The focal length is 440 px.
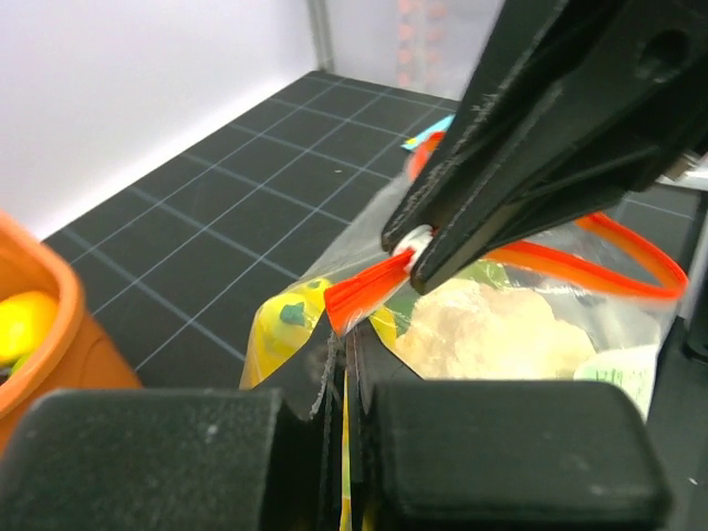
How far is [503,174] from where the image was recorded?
11.1cm

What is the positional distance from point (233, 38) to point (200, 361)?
58.1 centimetres

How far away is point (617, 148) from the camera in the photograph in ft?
0.395

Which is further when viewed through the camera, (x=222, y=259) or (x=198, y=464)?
(x=222, y=259)

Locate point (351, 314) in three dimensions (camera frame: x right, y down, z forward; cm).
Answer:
(-0.1, 1.3, 12.5)

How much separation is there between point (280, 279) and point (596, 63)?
1.399 feet

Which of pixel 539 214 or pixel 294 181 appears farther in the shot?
pixel 294 181

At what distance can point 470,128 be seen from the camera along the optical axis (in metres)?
0.115

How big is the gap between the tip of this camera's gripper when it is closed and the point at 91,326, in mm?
239

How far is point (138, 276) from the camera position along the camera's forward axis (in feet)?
1.712

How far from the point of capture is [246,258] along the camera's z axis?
1.718 ft

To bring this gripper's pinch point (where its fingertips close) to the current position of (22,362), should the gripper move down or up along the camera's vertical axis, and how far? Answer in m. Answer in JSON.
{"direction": "down", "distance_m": 0.057}

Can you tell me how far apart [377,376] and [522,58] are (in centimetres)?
8.4

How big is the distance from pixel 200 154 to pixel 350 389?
701mm

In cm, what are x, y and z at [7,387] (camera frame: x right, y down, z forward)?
(-18.7, 6.4, 23.1)

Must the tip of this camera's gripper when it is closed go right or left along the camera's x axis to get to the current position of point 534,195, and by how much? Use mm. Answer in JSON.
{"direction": "right", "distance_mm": 53}

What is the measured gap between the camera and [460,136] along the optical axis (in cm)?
11.7

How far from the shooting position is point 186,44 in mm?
679

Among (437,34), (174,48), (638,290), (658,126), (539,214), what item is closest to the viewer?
(658,126)

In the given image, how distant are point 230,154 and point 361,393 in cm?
67.9

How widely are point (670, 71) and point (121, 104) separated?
707mm

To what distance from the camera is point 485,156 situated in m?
0.121

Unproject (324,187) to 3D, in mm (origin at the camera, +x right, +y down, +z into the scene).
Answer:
(-42, -112, 605)

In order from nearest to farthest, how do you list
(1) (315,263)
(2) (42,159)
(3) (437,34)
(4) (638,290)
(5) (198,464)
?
(5) (198,464) < (4) (638,290) < (1) (315,263) < (2) (42,159) < (3) (437,34)

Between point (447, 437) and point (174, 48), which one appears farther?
point (174, 48)

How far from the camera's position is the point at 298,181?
0.621 metres

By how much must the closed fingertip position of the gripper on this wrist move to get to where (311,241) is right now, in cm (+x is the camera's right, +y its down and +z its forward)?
(-5.0, -5.0, 38.2)
